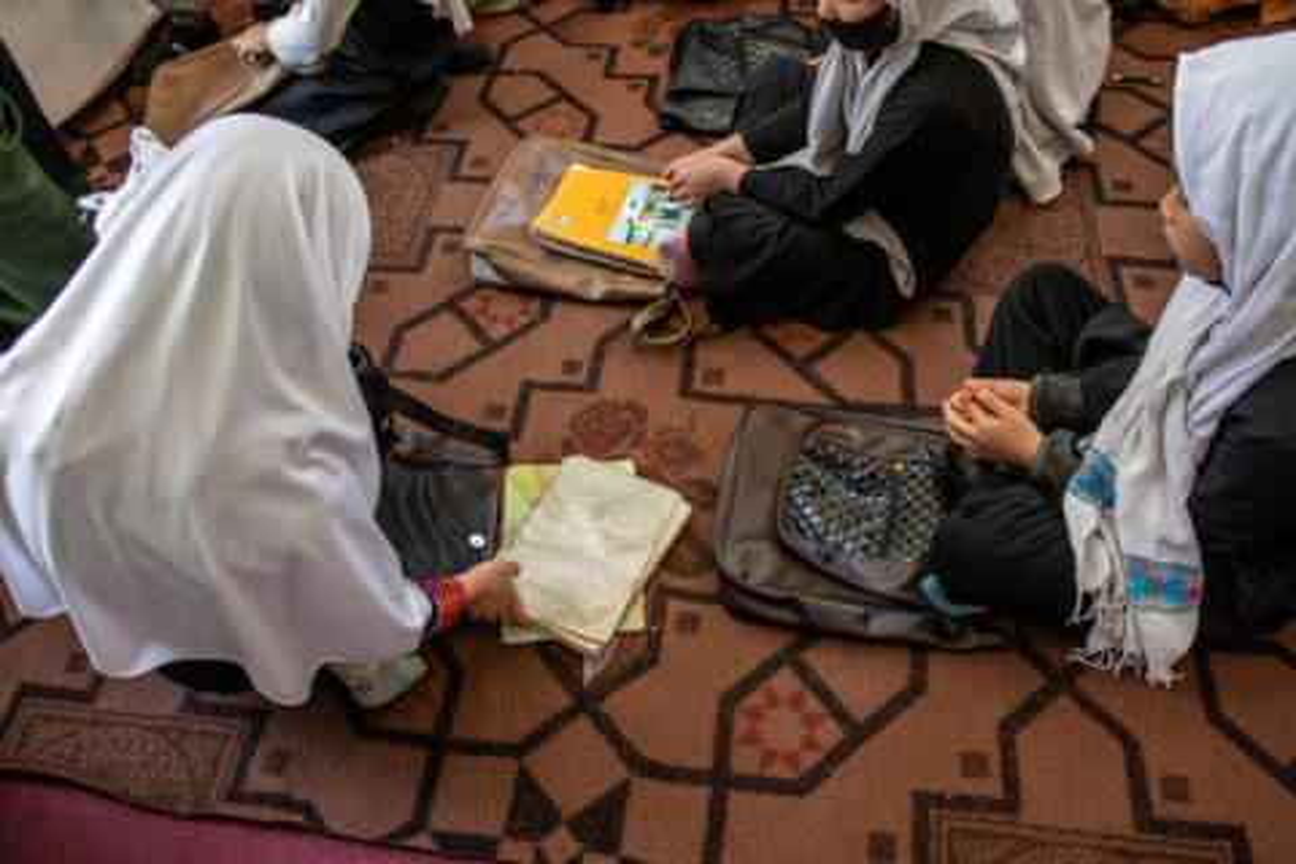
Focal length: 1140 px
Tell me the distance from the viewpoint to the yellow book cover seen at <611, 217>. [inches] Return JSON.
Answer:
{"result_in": 72.9}
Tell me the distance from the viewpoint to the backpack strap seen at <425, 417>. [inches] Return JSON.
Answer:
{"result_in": 56.5}
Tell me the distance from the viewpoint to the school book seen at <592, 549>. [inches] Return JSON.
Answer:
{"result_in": 59.7}
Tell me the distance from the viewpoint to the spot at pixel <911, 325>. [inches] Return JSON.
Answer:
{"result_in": 69.6}
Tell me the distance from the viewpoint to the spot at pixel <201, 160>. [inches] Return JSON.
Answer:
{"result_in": 41.4}
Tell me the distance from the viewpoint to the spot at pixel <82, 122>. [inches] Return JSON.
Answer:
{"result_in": 87.2}
